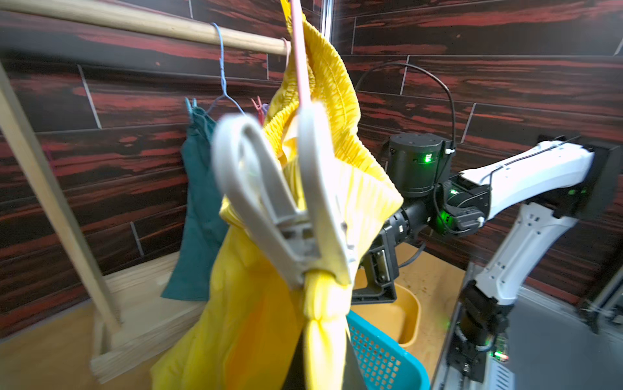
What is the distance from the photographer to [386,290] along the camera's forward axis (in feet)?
0.657

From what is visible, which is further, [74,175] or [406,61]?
[406,61]

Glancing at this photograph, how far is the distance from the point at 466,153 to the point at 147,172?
2.978ft

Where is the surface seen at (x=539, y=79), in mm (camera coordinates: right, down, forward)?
(543, -273, 538)

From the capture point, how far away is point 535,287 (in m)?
0.679

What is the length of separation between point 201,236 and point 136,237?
0.200 m

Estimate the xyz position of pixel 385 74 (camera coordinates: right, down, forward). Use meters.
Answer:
(0.232, -0.400, 0.758)

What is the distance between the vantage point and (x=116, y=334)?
1.524 feet

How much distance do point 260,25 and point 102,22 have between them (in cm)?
46.0

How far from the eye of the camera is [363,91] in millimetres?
827

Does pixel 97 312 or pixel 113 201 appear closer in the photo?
pixel 97 312

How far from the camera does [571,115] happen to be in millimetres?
524

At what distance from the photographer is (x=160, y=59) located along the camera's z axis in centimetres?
50.6

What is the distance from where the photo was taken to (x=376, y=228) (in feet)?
0.303

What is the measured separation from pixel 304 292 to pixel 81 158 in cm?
64.3

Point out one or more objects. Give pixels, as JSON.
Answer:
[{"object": "grey-white clothespin", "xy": [303, 236]}]

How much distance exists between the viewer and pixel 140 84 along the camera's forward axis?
494mm

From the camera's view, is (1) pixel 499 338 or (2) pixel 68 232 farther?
(1) pixel 499 338
